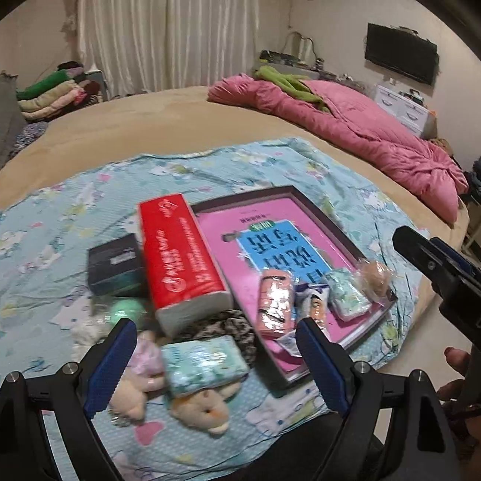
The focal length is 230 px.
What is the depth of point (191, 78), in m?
2.185
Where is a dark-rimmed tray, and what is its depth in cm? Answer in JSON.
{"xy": [299, 206], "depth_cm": 43.1}
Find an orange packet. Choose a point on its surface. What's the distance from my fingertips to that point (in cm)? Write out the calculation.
Where the fingertips would meet: pixel (217, 317), depth ≈ 13.1 cm
Orange packet: pixel (276, 303), depth ≈ 27.1 cm
Ahead = object depth - fingertip depth = 27.1 - 13.1 = 14.0 cm
Right of the fingertips ≈ 7.2 cm
Down from the fingertips ≈ 2.1 cm
Total distance = √(ahead² + right² + down²) = √(14.0² + 7.2² + 2.1²) = 15.9 cm
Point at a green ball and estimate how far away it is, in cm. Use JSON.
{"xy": [124, 309], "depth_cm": 23.5}
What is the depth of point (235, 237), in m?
0.367
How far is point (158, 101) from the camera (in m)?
1.075
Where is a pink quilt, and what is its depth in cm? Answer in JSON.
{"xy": [350, 126], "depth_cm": 67.2}
